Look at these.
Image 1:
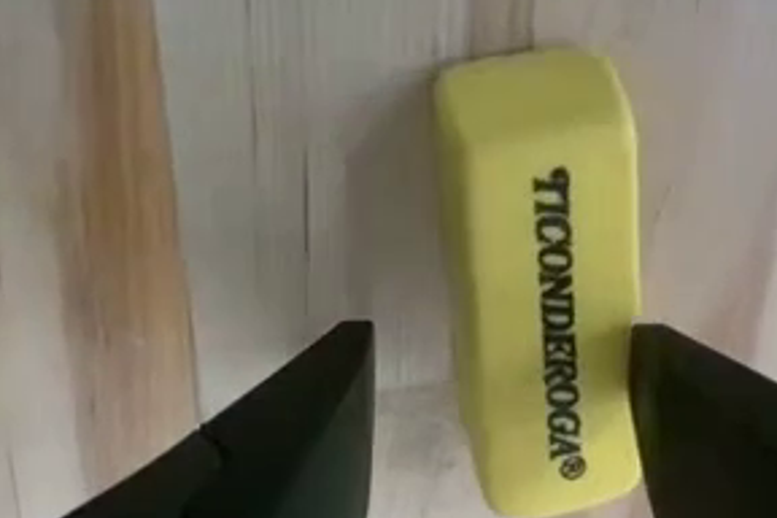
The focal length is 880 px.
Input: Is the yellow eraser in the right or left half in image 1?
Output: right
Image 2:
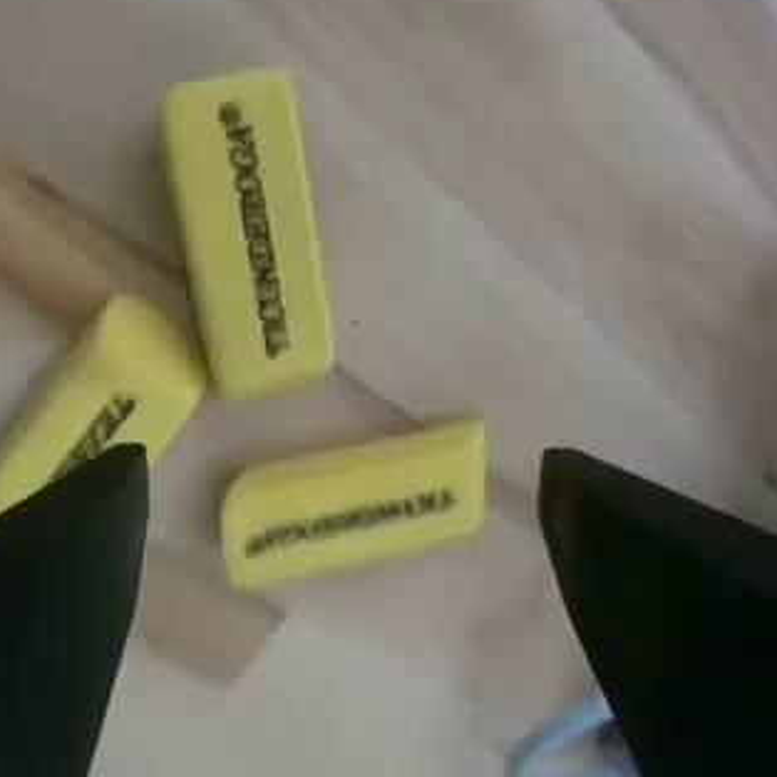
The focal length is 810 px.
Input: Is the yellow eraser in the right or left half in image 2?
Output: left
